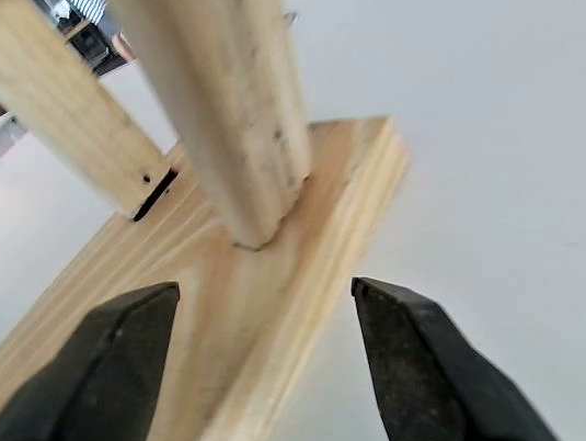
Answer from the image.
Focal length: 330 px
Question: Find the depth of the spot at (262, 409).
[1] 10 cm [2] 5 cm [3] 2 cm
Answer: [1]

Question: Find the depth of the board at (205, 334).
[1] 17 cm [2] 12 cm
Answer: [2]

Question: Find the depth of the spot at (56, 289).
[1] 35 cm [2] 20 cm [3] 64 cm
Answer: [2]

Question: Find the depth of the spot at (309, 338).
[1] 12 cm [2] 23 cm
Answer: [1]

